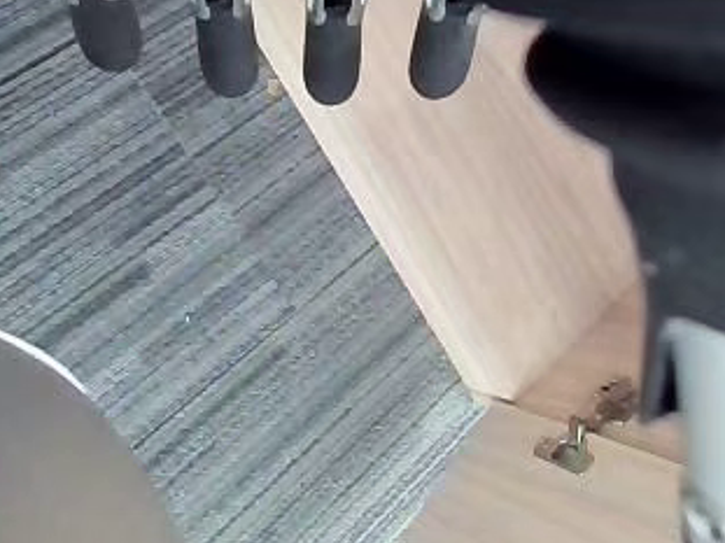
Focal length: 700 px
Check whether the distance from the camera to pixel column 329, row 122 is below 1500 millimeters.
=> Yes
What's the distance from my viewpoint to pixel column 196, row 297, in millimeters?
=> Around 636 millimeters
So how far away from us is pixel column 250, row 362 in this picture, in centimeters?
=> Around 66.7 centimeters
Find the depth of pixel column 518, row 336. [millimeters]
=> Around 743 millimeters
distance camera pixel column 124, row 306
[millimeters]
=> Around 605 millimeters
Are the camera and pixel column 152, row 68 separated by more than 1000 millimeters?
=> No
